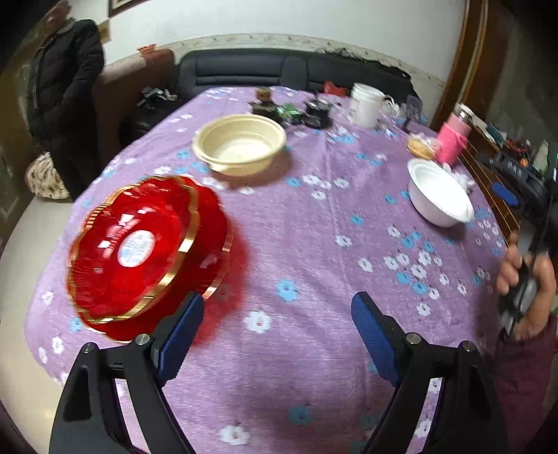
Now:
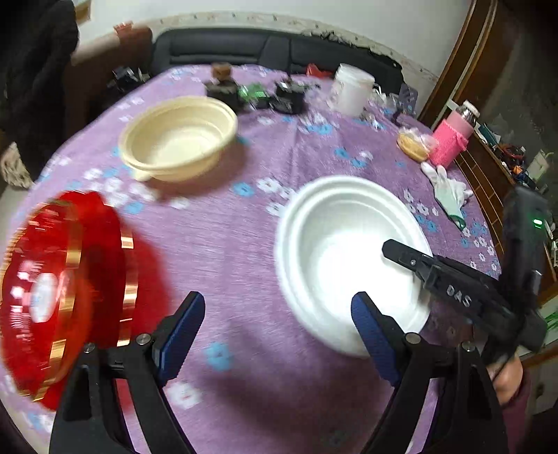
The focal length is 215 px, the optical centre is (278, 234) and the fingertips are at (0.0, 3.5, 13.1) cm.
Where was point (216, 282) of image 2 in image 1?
[282, 240]
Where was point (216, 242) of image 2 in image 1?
[278, 215]
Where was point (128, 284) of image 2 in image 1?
[226, 241]
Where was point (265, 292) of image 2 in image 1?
[318, 247]
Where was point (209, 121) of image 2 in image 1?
[260, 133]
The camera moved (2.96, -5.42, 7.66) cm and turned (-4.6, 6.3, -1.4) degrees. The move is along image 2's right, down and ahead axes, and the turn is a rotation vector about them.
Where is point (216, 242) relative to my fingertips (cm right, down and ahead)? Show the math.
Same point in image 1: (278, 215)
Lens distortion: small
With the camera's turn undone = (278, 215) rotated by (4.6, -6.3, 1.4) degrees = (255, 197)
Shift in y = 197 - 242 = -45 px
Pixels from centre = 197 - 234 = -37 px
Depth = (focal length * move down - pixels from centre * move ahead) / shift = (215 * (-5.42) - (-37) * 7.66) / (-45) = (-1165.3 - (-283.42)) / (-45) = -881.88 / (-45) = 19.6 cm
Right of the camera = (x - centre x) * depth / focal length = (216 - 278) * 19.6 / 215 = -5.7 cm
Down from the camera = (y - centre y) * depth / focal length = (242 - 234) * 19.6 / 215 = 0.7 cm
Offset = (right, down, depth) - fingertips = (-5.7, 0.7, 19.6) - (0.0, 3.5, 13.1) = (-5.7, -2.8, 6.5) cm
If I closed now, would that point be between the fingertips? no
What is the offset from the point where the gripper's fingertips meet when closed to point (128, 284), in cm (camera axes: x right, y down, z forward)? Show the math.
Same point in image 1: (226, 241)
Lens distortion: too large to triangulate
Depth by eye ~ 11.3 cm
Right of the camera ~ -9.8 cm
Down from the camera ~ 3.3 cm
Offset = (right, down, depth) - fingertips = (-9.8, 3.3, 11.3) - (0.0, 3.5, 13.1) = (-9.8, -0.2, -1.8) cm
If I closed now, would that point be between the fingertips? no
